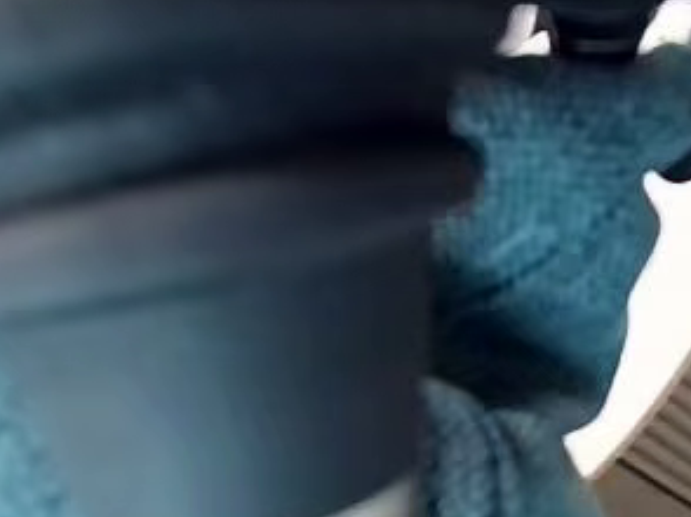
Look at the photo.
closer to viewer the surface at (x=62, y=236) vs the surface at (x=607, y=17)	The surface at (x=62, y=236).
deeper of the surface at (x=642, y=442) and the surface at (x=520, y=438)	The surface at (x=642, y=442).
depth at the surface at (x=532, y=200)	9 cm.
